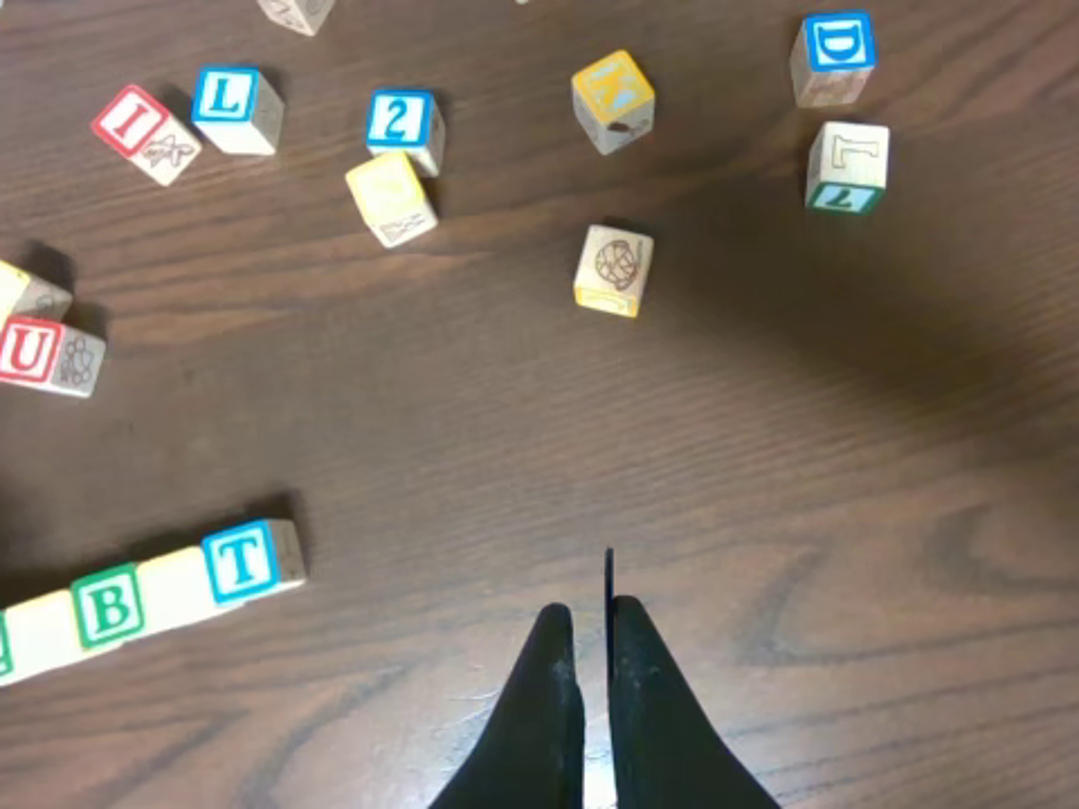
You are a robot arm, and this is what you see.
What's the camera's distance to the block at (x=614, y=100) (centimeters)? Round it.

34 cm

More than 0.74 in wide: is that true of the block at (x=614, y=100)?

yes

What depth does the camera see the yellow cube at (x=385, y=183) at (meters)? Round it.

0.34 m

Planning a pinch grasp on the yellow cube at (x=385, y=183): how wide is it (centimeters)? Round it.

3 cm

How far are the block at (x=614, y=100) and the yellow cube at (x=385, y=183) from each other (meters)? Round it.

0.11 m

